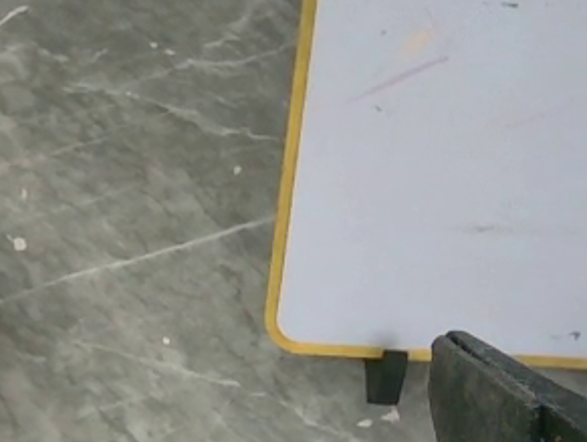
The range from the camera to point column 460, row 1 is 37.0 cm.
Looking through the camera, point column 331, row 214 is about 39.3 cm away.
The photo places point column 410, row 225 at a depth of 40.1 cm.
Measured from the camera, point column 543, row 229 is 41.2 cm away.
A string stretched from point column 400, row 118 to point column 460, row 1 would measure 5.8 cm.
